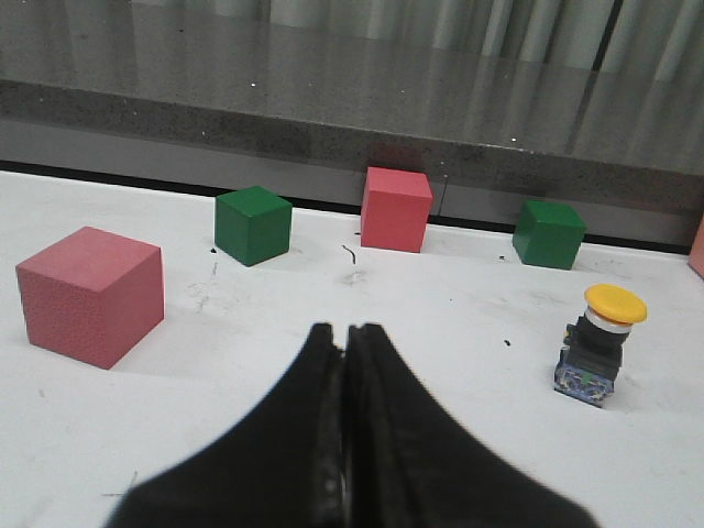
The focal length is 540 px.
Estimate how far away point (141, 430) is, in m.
0.300
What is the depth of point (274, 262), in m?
0.475
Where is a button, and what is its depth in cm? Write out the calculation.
Pixel: (601, 342)
Opposite edges: (573, 397), (621, 288)
Size in the image = √((621 − 573)² + (397 − 288)²) = 119 px
Physical size ≈ 8.1 cm
Depth = focal length × physical size ÷ size in the image = 540 × 8.1 ÷ 119 = 36.8 cm
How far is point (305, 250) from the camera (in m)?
0.502
